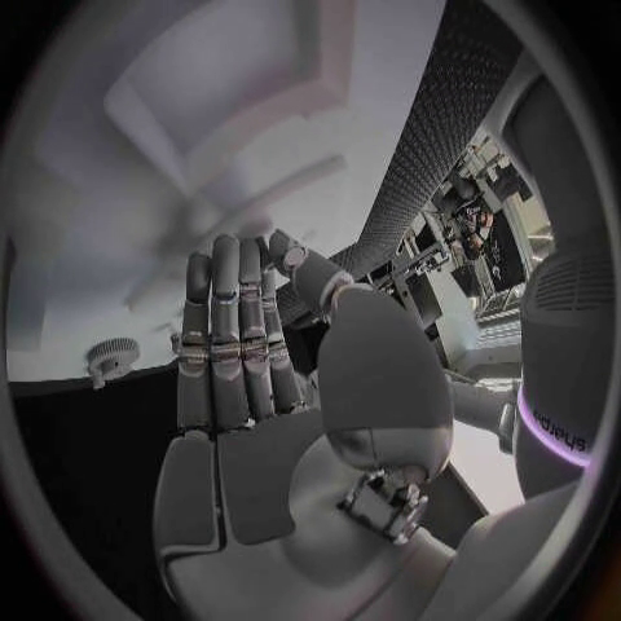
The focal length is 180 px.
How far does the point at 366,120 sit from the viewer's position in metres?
0.073

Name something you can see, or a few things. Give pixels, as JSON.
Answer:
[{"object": "gear", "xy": [114, 356]}]

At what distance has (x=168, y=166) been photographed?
4.6cm

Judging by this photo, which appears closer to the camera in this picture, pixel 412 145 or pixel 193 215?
pixel 193 215

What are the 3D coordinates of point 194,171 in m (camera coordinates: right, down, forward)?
(-0.046, -0.045, 0.054)

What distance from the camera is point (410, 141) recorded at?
0.346ft

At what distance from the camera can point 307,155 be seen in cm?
7.9

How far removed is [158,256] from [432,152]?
24.5 cm

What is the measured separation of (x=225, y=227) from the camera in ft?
0.307

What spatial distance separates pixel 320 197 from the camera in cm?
11.7

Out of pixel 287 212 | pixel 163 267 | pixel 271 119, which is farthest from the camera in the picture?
pixel 287 212

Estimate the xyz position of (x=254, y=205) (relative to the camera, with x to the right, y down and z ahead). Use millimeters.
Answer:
(-31, -48, 91)

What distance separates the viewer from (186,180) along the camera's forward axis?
0.182ft

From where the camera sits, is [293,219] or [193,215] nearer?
[193,215]

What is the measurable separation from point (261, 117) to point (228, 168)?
2.3 cm

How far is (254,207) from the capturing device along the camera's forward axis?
9.3cm

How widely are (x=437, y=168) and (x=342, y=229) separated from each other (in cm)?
15.2

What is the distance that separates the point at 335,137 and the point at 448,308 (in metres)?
3.910
